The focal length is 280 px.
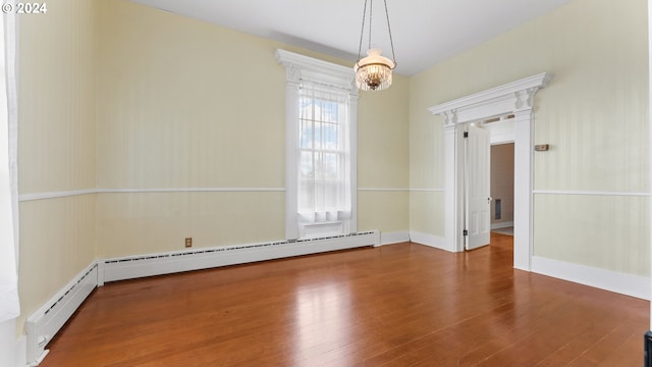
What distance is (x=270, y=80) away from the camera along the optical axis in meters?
3.94

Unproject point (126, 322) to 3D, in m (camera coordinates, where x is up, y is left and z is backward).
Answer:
(-1.08, 1.54, -2.13)

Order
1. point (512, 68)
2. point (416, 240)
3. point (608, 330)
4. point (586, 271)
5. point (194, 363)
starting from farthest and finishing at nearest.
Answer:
point (416, 240)
point (512, 68)
point (586, 271)
point (608, 330)
point (194, 363)

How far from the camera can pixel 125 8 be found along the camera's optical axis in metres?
3.11

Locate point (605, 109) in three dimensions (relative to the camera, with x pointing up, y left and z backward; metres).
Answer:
(0.77, -2.90, -2.86)

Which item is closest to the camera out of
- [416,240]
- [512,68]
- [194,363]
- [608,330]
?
[194,363]

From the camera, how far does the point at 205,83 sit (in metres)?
3.51

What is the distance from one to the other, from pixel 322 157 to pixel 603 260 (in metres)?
3.49

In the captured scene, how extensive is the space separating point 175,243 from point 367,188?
2985 mm

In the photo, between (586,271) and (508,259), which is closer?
(586,271)

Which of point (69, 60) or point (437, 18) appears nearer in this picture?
point (69, 60)

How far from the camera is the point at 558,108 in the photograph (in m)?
3.21

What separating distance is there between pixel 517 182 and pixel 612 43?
168cm

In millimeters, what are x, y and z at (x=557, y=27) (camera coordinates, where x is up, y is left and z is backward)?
(1835, -2720, -3234)

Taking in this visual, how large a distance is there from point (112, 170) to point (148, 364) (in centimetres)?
227

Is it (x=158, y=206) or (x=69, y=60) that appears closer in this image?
(x=69, y=60)

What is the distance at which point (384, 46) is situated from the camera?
4102 millimetres

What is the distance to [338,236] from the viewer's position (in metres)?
4.45

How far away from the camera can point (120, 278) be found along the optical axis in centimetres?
304

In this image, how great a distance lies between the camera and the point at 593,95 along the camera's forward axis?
2.95 meters

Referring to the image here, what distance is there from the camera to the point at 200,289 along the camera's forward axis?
2.83m

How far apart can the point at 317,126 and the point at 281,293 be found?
2494 mm

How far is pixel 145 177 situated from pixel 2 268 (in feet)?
7.54
